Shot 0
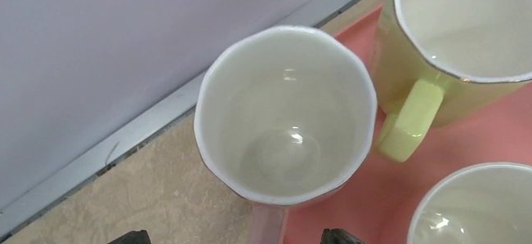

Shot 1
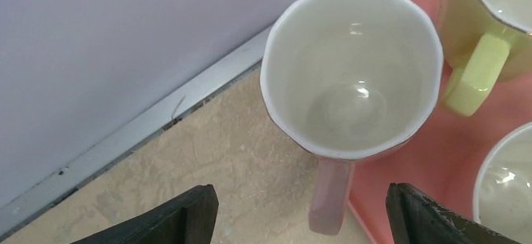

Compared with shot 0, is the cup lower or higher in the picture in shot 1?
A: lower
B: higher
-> B
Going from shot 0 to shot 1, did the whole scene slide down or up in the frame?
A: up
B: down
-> A
